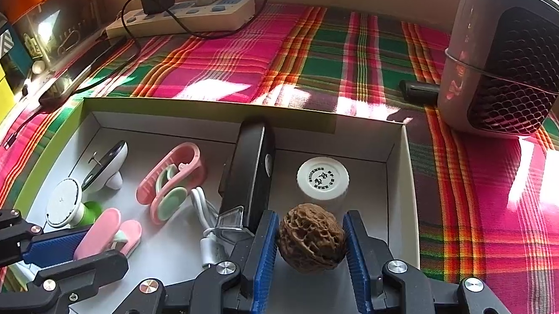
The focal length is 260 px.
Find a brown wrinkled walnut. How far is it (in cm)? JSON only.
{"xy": [310, 240], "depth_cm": 10.0}
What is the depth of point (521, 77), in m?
0.13
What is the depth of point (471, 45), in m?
0.13
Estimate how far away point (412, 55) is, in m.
0.27
